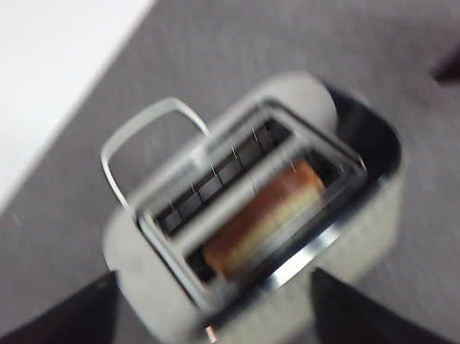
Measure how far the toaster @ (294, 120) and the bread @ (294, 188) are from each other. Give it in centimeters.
6.5 centimeters.
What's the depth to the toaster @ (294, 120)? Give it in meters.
0.355 meters.
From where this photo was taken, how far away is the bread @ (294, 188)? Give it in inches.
12.8 inches.
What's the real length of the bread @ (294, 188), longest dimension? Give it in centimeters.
11.0 centimeters.
